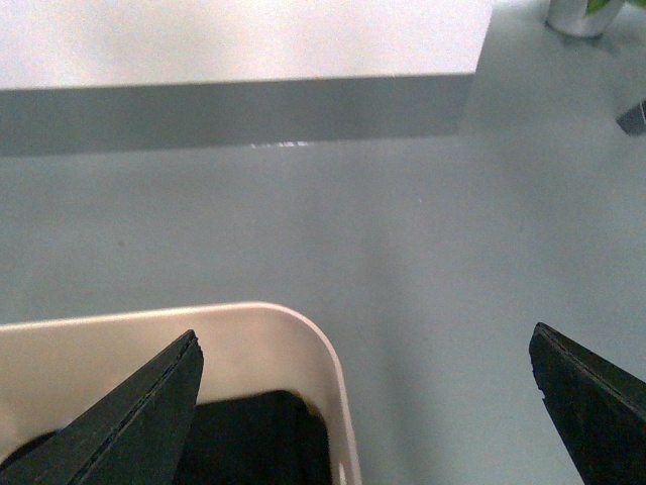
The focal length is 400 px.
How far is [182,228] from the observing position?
567mm

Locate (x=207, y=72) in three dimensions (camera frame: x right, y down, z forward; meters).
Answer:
(-0.161, -0.244, 0.556)

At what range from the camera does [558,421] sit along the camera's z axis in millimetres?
89

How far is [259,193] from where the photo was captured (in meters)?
0.605

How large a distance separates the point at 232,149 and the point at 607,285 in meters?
0.579

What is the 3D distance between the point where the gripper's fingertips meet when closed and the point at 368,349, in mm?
386

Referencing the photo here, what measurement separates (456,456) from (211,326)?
0.311m

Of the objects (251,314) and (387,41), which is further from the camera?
(387,41)

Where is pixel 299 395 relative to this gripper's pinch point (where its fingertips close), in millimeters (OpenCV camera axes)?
(-28, 99, 229)

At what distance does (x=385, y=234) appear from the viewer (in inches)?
22.29

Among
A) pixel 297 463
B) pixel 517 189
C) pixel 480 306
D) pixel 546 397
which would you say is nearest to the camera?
pixel 546 397

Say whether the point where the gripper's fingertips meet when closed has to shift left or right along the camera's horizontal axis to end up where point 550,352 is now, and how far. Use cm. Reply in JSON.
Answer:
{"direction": "right", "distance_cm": 4.3}

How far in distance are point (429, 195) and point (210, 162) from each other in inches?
13.67

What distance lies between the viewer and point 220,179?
2.033 ft

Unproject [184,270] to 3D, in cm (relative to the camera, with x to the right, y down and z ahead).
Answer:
(-18.3, 3.0, 52.8)

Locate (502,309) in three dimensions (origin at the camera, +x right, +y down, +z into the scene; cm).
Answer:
(22.3, 7.7, 50.0)

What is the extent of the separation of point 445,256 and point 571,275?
6.58 inches

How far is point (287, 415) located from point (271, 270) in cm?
23.4

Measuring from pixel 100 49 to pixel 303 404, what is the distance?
20.01 inches

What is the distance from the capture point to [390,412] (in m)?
0.432

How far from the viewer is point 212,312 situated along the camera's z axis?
229 millimetres

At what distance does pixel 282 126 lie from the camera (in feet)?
2.109

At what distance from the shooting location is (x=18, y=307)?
19.59 inches

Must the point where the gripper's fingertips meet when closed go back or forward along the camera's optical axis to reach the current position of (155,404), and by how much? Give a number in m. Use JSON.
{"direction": "back", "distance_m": 0.023}

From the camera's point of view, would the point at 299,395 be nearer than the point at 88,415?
No

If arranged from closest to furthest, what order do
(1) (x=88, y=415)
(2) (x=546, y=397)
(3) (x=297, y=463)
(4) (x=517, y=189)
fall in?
(1) (x=88, y=415), (2) (x=546, y=397), (3) (x=297, y=463), (4) (x=517, y=189)

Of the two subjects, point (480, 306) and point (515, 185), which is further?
point (515, 185)
